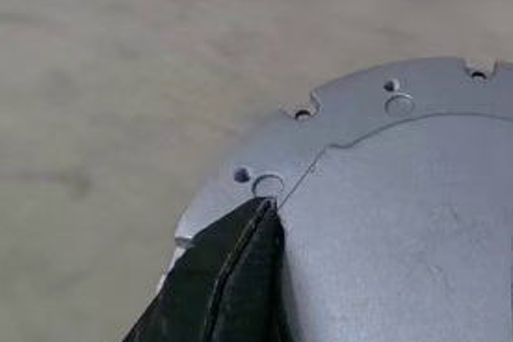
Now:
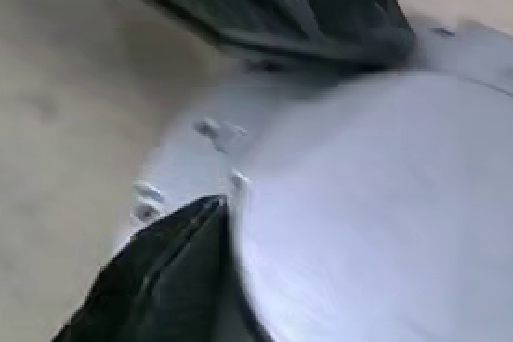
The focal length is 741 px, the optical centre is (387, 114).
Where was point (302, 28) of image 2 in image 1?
moved
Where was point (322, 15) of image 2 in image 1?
moved
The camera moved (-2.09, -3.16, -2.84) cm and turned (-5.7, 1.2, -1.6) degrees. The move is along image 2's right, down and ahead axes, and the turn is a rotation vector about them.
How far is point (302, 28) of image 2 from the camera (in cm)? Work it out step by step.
Match in image 1: it moved, so can't triangulate
Estimated depth ≈ 11.5 cm
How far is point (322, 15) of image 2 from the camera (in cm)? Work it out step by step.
Match in image 1: it moved, so can't triangulate
Estimated depth ≈ 11.7 cm
